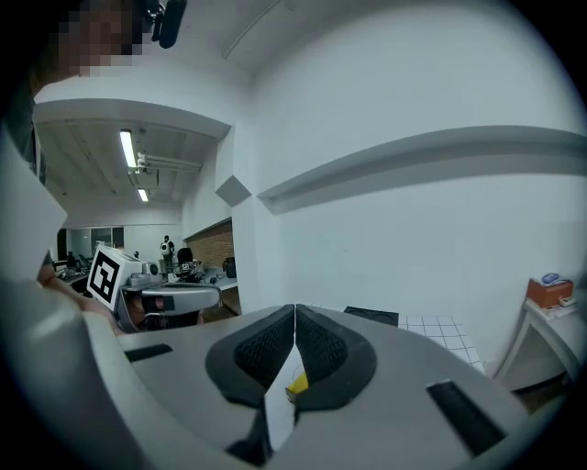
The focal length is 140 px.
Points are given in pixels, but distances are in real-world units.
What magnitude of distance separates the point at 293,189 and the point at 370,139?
0.58 m

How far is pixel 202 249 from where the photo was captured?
2.80 metres

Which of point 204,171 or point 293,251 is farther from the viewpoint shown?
point 204,171

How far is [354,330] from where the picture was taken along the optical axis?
62 mm

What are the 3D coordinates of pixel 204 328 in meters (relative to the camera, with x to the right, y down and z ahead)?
(-0.050, 0.051, 0.060)

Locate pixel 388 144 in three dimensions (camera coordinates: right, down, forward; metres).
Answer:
(0.378, -0.366, 0.439)

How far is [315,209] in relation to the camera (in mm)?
848

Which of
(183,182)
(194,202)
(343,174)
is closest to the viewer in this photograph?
(343,174)

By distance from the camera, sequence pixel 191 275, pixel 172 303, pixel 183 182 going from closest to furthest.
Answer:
pixel 172 303 → pixel 191 275 → pixel 183 182

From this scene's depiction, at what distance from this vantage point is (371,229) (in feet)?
2.08

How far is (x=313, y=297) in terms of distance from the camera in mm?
897

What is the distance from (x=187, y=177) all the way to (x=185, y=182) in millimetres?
313

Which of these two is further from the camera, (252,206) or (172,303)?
(252,206)

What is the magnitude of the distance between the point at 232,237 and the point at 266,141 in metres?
1.23

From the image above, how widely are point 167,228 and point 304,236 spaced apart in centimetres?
627.7

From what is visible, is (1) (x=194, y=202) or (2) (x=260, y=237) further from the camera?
(1) (x=194, y=202)

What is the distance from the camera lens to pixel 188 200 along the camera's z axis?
3.41 m

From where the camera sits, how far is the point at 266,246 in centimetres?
104.1

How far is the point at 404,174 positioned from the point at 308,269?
766 mm

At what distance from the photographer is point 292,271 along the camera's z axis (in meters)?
1.01

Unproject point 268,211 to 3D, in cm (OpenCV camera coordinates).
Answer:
(-21.0, -18.4, 106.9)

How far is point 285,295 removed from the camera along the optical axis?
1.07 metres

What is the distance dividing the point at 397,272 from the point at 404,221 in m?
0.24
